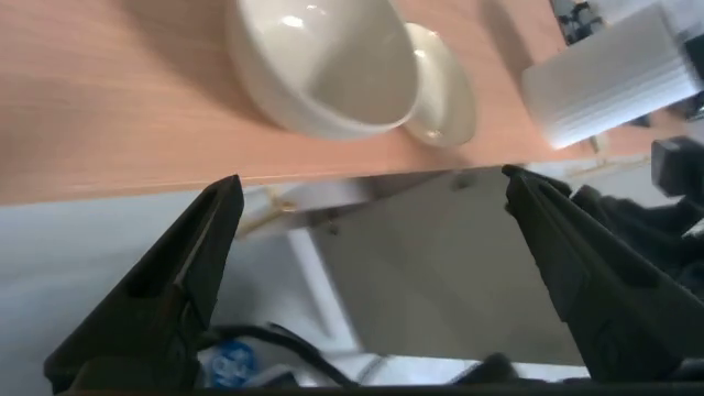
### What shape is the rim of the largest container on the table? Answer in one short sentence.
Its rim is round, and looks oval from this angle.

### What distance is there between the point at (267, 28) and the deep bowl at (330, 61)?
Best guess: 2.4in.

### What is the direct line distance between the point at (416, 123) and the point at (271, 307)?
Best guess: 33.0in.

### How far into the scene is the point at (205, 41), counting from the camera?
Estimated at 10.2in.

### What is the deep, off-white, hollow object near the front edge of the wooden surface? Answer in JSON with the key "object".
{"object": "bowl"}

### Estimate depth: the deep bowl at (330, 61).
Approximately 12.6in.

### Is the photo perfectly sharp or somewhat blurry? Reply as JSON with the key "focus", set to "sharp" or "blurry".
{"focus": "blurry"}

